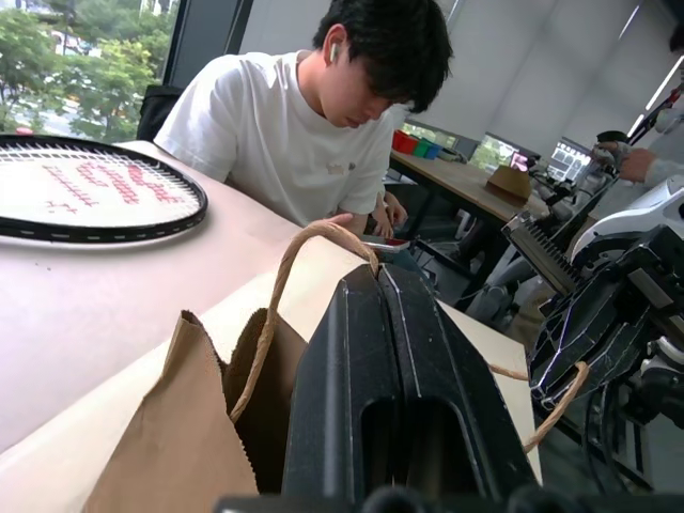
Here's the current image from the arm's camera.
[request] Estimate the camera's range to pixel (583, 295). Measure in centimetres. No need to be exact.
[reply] I'd say 17 cm.
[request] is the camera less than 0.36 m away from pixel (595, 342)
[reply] yes
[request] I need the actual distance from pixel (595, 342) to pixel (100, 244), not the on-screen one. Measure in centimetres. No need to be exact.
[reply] They're about 47 cm apart.
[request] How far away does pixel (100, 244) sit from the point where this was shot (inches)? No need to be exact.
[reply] 18 in.
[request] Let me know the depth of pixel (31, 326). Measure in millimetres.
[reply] Roughly 331 mm from the viewpoint.
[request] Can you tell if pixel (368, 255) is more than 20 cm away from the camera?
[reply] no
